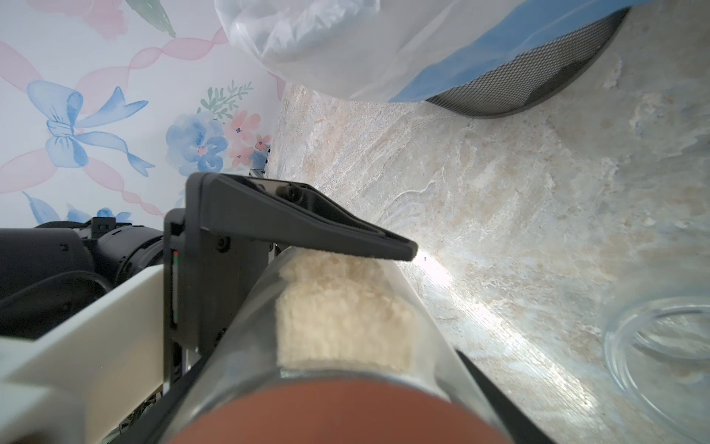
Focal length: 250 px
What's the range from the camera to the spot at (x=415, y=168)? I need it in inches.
It's about 14.2 in away.
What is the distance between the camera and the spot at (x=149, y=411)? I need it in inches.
About 2.6 in.
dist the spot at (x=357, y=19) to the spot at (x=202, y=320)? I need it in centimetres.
12.5 cm
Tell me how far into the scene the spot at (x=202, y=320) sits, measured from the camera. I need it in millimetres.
That's 100 mm.
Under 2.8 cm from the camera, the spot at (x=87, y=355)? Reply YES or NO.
NO
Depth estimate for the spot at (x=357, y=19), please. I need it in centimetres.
It's roughly 9.5 cm from the lens.
